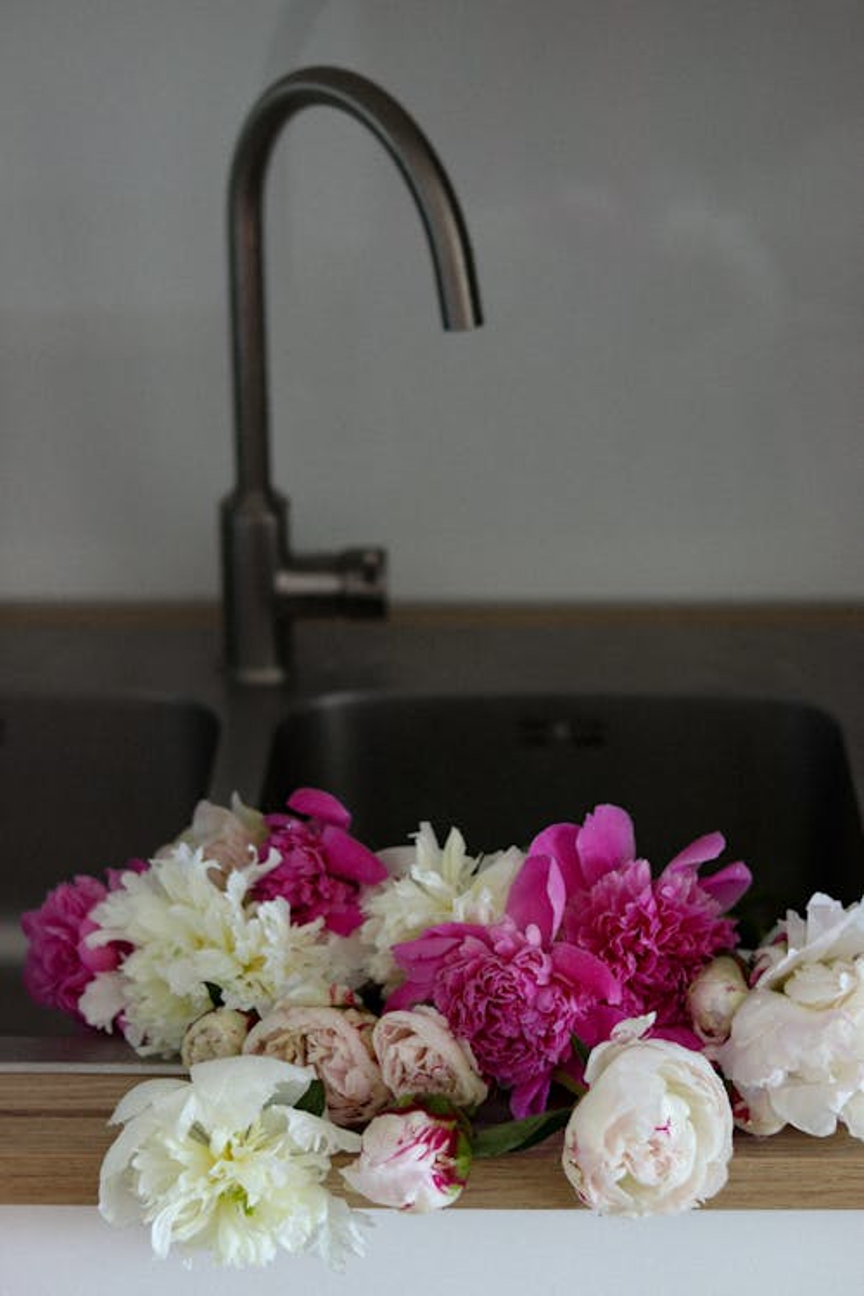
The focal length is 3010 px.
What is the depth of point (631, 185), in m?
1.900
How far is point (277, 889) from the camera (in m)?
1.455
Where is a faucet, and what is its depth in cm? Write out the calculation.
Location: (253, 493)
Opposite edges: (263, 679), (351, 73)
Apparent size = sqrt((351 - 263)^2 + (679 - 73)^2) = 612 px
Real size ≈ 37.3 cm
Distance from the camera = focal length * real size / apparent size = 3010 * 37.3 / 612 = 183.5 cm
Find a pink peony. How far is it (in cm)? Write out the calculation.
Location: (512, 987)
Opposite edges: (522, 866), (543, 1105)
Apparent size = sqrt((543 - 522)^2 + (1105 - 866)^2) = 240 px
Real size ≈ 10.8 cm
Distance from the camera = focal length * real size / apparent size = 3010 * 10.8 / 240 = 135.5 cm
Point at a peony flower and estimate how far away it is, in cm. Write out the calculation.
Location: (230, 1165)
Opposite edges: (120, 1137), (358, 1217)
Apparent size = sqrt((358 - 120)^2 + (1217 - 1137)^2) = 251 px
Real size ≈ 11.0 cm
Distance from the camera = focal length * real size / apparent size = 3010 * 11.0 / 251 = 131.9 cm
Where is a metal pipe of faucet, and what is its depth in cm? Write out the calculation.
Location: (253, 234)
Opposite edges: (239, 493), (381, 88)
Apparent size = sqrt((381 - 239)^2 + (493 - 88)^2) = 429 px
Real size ≈ 24.6 cm
Distance from the camera = focal length * real size / apparent size = 3010 * 24.6 / 429 = 172.6 cm
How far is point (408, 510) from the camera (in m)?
1.983
